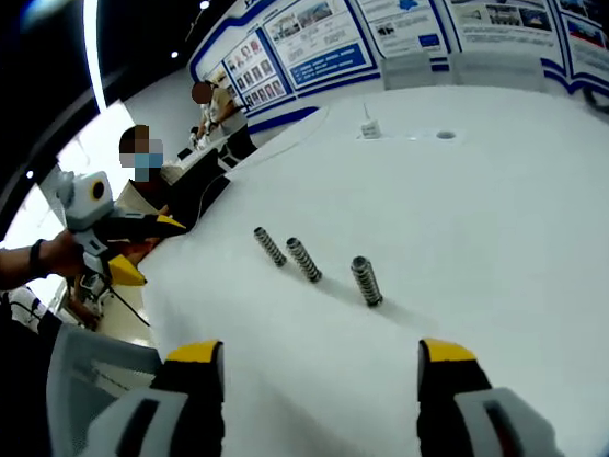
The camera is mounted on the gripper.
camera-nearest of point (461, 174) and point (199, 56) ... Point (461, 174)
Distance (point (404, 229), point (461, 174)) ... 13.6 centimeters
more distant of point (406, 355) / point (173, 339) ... Point (173, 339)
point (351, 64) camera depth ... 185.8 centimeters
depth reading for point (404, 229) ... 24.2 centimeters
